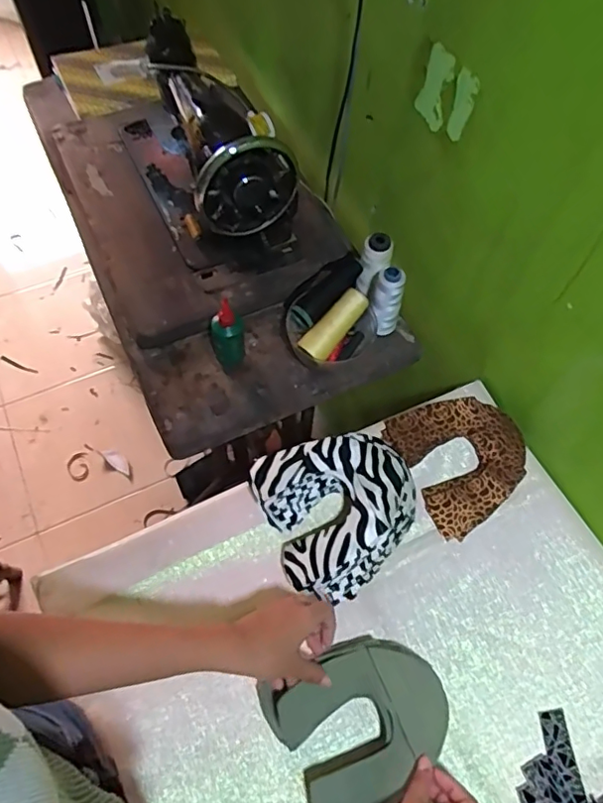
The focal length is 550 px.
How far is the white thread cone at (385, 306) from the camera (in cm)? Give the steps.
Edges: (392, 265), (378, 336)
Real size ≈ 10.0 cm
Size in the image = sqrt((392 - 378)^2 + (336 - 265)^2) = 72 px
Distance = focal length * real size / size in the image = 550 * 10.0 / 72 = 76.4 cm
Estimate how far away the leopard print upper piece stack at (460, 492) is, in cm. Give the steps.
Edges: (393, 416), (464, 538)
Real size ≈ 18.1 cm
Size in the image = sqrt((464 - 393)^2 + (538 - 416)^2) = 141 px
Distance = focal length * real size / size in the image = 550 * 18.1 / 141 = 70.6 cm
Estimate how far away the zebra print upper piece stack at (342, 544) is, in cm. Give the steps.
Edges: (292, 447), (352, 599)
Real size ≈ 19.3 cm
Size in the image = sqrt((352 - 292)^2 + (599 - 447)^2) = 163 px
Distance = focal length * real size / size in the image = 550 * 19.3 / 163 = 65.1 cm
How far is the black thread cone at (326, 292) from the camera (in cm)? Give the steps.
Edges: (293, 321), (359, 262)
Real size ≈ 12.2 cm
Size in the image = sqrt((359 - 293)^2 + (321 - 262)^2) = 89 px
Distance = focal length * real size / size in the image = 550 * 12.2 / 89 = 75.4 cm
